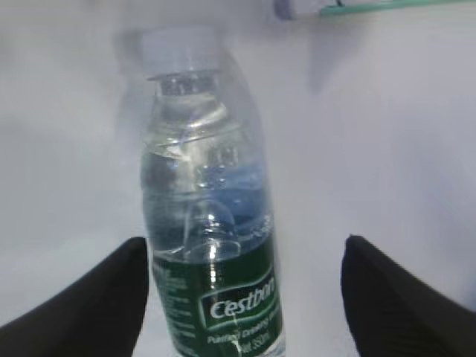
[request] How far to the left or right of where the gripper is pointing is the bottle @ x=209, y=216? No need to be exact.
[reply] Left by 15 millimetres.
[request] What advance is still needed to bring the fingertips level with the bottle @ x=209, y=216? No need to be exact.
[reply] 37 millimetres.
